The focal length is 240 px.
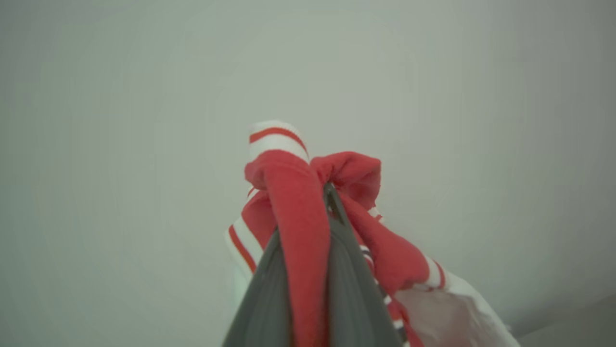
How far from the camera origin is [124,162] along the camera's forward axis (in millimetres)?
360

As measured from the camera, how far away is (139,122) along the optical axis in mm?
353

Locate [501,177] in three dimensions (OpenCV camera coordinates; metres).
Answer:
(0.422, -0.015, 0.495)

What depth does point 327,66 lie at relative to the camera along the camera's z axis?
0.396 m

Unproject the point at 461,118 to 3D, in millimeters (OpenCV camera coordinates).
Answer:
(308, -132, 461)

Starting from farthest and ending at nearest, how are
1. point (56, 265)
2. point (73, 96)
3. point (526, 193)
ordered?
1. point (526, 193)
2. point (56, 265)
3. point (73, 96)

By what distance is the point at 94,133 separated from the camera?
1.114 ft

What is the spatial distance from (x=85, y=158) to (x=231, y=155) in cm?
21.8

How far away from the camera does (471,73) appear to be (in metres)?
0.454

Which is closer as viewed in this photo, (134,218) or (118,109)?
(118,109)

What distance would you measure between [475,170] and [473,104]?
13.6 centimetres

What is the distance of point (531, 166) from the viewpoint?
0.505 metres

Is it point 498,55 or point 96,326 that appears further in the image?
point 498,55

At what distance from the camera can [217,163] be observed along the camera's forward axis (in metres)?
0.389

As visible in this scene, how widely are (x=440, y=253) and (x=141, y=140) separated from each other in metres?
0.600

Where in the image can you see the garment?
(288, 192)

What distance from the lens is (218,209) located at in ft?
1.304

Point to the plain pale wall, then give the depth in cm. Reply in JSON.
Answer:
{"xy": [121, 96], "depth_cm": 34.0}

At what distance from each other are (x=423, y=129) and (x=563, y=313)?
0.616 meters
